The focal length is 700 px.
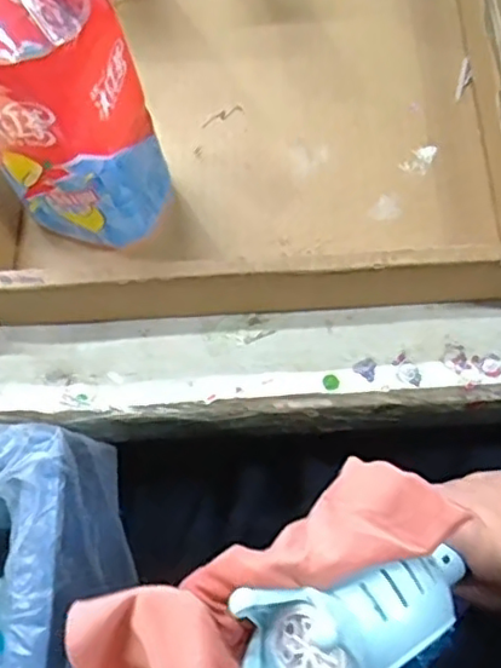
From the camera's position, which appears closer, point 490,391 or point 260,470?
point 490,391

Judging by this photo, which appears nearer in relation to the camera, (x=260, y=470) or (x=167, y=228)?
(x=167, y=228)

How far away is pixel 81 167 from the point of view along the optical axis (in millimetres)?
408

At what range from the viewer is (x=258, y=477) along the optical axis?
578mm

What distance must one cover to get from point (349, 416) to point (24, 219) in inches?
10.16

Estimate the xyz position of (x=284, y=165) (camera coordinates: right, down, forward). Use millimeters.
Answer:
(26, -123, 512)

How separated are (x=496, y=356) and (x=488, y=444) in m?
0.124

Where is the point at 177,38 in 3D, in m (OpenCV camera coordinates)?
(-0.057, -0.234, 0.566)

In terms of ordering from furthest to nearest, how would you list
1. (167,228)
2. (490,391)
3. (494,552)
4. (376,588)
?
(167,228), (490,391), (494,552), (376,588)

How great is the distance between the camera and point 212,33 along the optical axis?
569 millimetres

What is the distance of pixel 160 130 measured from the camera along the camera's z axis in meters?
0.528

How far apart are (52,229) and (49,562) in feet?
0.720

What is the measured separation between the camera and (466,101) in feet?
1.676

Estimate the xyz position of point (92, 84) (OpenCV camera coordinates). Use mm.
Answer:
(-81, -129, 374)

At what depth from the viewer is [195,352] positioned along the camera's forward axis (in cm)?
46.4

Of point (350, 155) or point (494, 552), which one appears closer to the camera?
point (494, 552)

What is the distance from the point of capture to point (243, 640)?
0.293 meters

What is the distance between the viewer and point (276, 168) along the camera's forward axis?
1.680 ft

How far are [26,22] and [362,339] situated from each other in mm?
260

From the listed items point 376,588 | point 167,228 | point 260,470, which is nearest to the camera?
point 376,588

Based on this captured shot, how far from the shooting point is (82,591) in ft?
1.418

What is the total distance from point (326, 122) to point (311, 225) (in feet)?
0.293

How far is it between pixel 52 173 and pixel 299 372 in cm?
19.0
